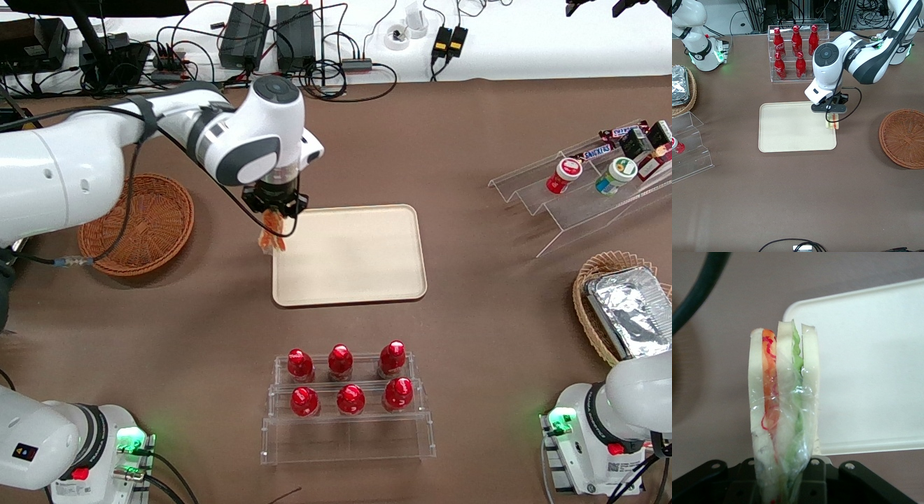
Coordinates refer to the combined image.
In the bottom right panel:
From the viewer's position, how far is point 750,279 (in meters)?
0.33

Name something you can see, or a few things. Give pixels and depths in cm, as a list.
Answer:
- sandwich (784, 409): 10.7 cm

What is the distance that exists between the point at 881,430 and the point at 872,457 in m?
0.06

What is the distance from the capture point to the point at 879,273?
0.969 feet

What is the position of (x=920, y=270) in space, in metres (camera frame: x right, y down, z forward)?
(0.176, -0.155, 0.286)

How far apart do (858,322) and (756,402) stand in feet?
0.83

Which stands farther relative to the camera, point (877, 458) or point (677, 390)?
point (677, 390)

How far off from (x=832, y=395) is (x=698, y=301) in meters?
0.27

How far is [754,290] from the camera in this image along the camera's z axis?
0.33 meters

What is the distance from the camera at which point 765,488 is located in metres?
0.10

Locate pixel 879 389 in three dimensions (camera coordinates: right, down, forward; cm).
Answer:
(13.3, 1.8, 32.8)

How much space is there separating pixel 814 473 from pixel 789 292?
0.944 ft

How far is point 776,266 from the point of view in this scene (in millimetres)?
318

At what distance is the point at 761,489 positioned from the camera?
0.325 feet

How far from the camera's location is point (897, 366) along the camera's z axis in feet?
1.03

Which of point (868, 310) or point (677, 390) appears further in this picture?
point (677, 390)

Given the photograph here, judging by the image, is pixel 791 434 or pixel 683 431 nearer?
pixel 791 434

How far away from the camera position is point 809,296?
0.32 m
